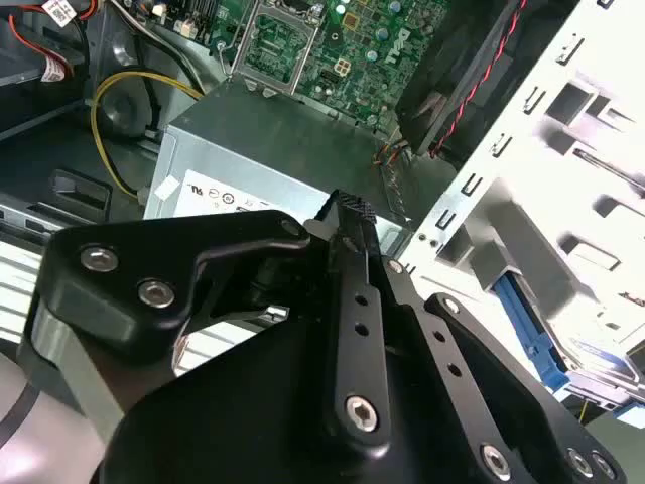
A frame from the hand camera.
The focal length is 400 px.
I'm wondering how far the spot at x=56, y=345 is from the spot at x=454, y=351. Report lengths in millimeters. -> It comes to 84 millimeters.
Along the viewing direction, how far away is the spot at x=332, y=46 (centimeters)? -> It's roughly 30.3 centimeters from the lens.
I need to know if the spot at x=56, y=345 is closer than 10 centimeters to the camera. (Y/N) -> Y
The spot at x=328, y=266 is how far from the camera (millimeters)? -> 113 millimeters or so.
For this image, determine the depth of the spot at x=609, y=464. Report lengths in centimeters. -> I'd estimate 8.3 centimeters.
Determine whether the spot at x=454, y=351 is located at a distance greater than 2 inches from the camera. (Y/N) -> Y
